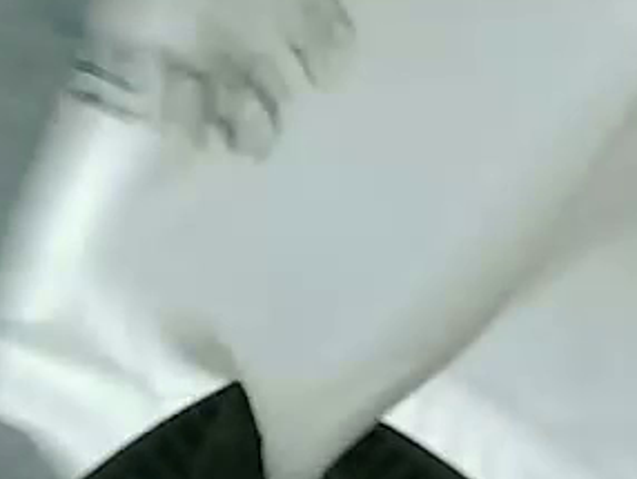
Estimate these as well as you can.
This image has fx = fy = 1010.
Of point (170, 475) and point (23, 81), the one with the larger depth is point (23, 81).
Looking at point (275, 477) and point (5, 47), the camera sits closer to point (275, 477).
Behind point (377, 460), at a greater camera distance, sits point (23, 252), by seventy-three millimetres.
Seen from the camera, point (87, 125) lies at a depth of one hundred seventy-nine millimetres.
